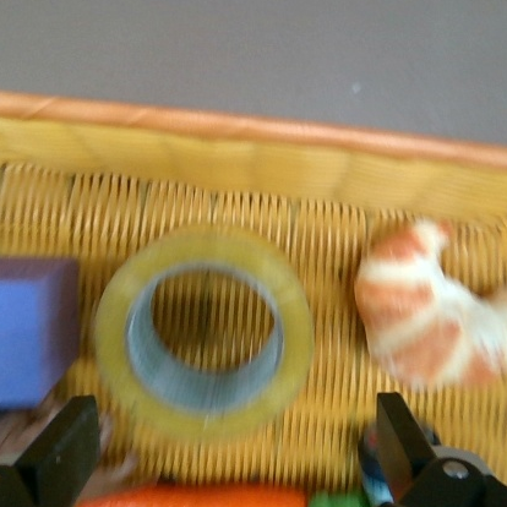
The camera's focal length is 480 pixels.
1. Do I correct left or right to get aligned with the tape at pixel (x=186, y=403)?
Left.
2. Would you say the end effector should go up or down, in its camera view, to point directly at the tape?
Down.
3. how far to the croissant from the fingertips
0.122m.
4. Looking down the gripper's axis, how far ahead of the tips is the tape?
0.082m.
